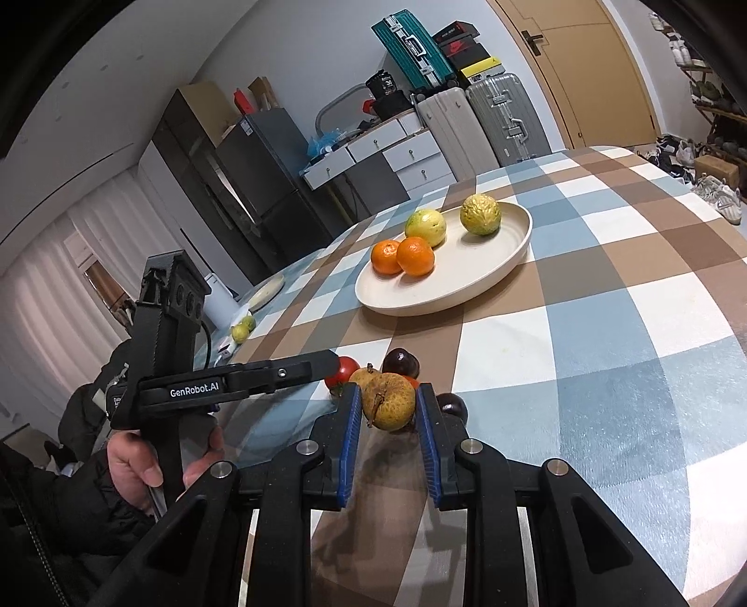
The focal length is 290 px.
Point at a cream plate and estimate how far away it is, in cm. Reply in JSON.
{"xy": [470, 264], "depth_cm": 28.7}
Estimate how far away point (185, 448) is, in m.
0.144
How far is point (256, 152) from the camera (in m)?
2.016
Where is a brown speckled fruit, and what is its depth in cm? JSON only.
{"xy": [387, 395], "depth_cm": 11.8}
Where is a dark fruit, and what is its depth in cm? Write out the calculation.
Pixel: (400, 363)
Endpoints: (384, 358), (419, 365)
Apparent size = sqrt((419 - 384)^2 + (365 - 358)^2) = 36 px
Physical size ≈ 2.6 cm
Depth = focal length * physical size / apparent size = 290 * 2.6 / 36 = 20.9 cm
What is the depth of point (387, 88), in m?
1.505
